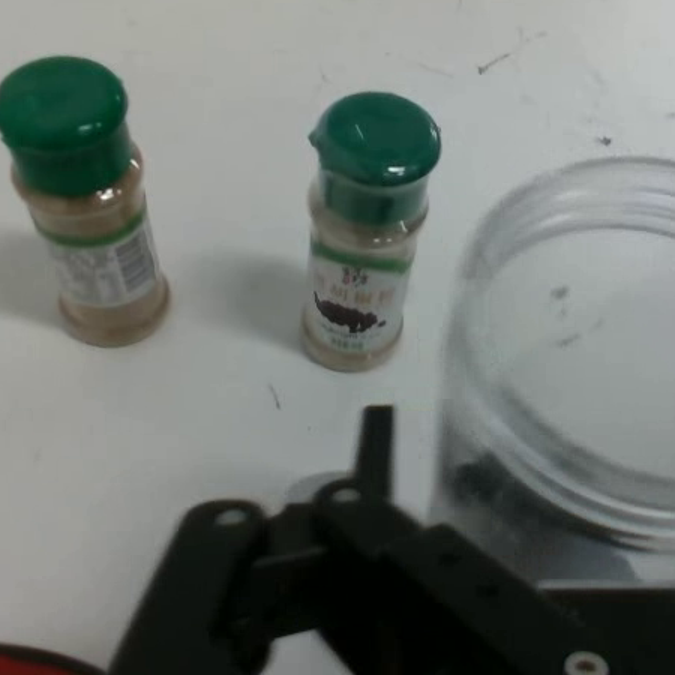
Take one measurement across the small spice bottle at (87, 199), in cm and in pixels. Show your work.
True span: about 3.4 cm
Edges: (33, 221), (141, 179)
Span in the image = sqrt((141 - 33)^2 + (221 - 179)^2) = 116 px
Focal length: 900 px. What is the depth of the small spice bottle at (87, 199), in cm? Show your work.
Distance = focal length * true span / span in the image = 900 * 3.4 / 116 = 26.4 cm
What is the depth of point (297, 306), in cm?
35.1
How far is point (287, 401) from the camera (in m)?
0.33
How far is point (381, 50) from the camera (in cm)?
44.3
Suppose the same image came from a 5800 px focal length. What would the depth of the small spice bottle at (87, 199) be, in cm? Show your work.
Distance = focal length * true span / span in the image = 5800 * 3.4 / 116 = 170.0 cm
